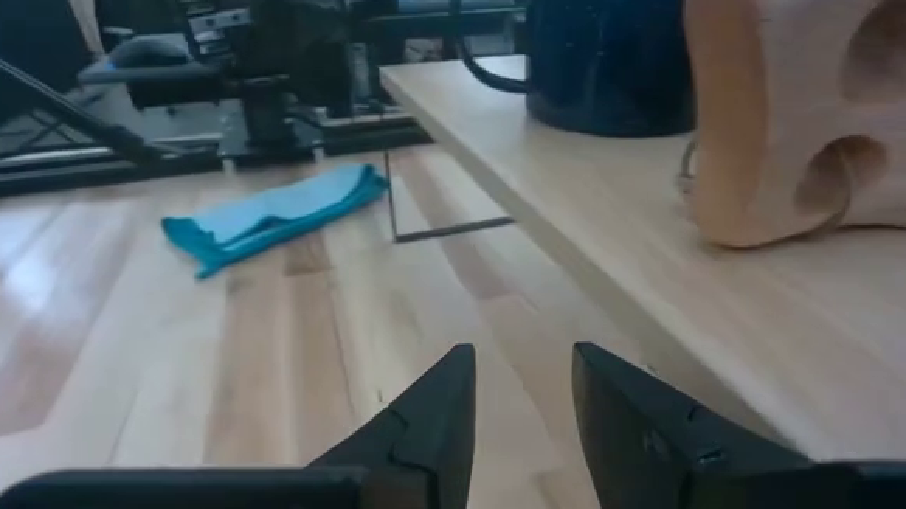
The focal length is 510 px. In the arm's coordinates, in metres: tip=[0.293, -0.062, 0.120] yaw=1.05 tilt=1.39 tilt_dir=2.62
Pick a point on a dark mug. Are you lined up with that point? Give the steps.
Dark mug: pixel (613, 64)
Spot straight below the gripper: below the image
Error right in the image ≈ 0.047 m
Error up in the image ≈ 0.141 m
Image right, in the arm's axes = (cos(yaw), sin(yaw)) = (cos(1.05), sin(1.05)) = (0.498, 0.867)
Image up, in the arm's axes = (-sin(yaw), cos(yaw)) = (-0.867, 0.498)
Move = error right × image right + error up × image up = 0.047 × (0.498, 0.867) + 0.141 × (-0.867, 0.498) = (-0.099, 0.111) m
Target = tip + move = (0.293, -0.062) + (-0.099, 0.111) = (0.194, 0.049) m
Length of the move = √((-0.099)² + 0.111²) = 0.149 m
Lined up (within 0.02 m)? 0.149 ≥ 0.02, so no
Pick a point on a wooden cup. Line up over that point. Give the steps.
Wooden cup: pixel (821, 117)
Spot straight below the gripper: below the image
Error right in the image ≈ 0.075 m
Error up in the image ≈ 0.043 m
Image right, in the arm's axes = (cos(yaw), sin(yaw)) = (cos(1.05), sin(1.05)) = (0.498, 0.867)
Image up, in the arm's axes = (-sin(yaw), cos(yaw)) = (-0.867, 0.498)
Move = error right × image right + error up × image up = 0.075 × (0.498, 0.867) + 0.043 × (-0.867, 0.498) = (0.000, 0.086) m
Target = tip + move = (0.293, -0.062) + (0.000, 0.086) = (0.293, 0.024) m
Length of the move = √(0.000² + 0.086²) = 0.086 m
Lined up before moving (within 0.02 m)? 0.086 ≥ 0.02, so no
